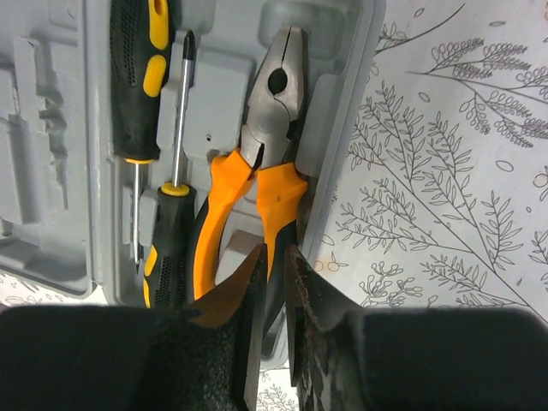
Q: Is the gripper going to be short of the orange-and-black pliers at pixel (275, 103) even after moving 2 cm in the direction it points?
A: Yes
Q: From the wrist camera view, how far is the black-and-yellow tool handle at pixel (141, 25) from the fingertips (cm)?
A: 11.2 cm
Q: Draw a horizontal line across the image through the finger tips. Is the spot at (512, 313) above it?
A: No
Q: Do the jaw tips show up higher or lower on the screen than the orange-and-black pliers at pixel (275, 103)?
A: Lower
